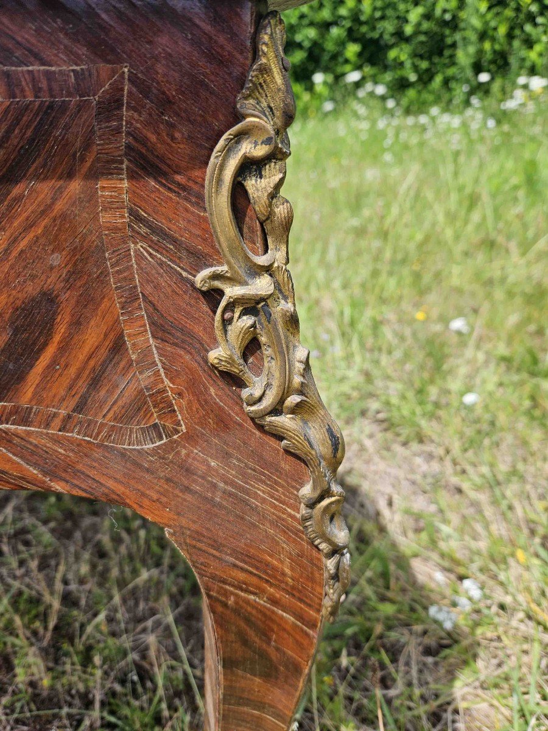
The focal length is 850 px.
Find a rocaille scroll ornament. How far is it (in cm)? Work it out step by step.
Position in the image: (274, 302)
Endpoints: (262, 21), (327, 617)
Size in pixels = sqrt((327 - 262)**2 + (617 - 21)**2) = 600 px
True size ~ 19.0 cm
Distance from the camera = focal length * true size / size in pixels = 850 * 19.0 / 600 = 26.9 cm
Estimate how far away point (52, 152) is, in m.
0.25
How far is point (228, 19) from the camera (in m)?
0.25
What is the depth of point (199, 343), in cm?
27.6
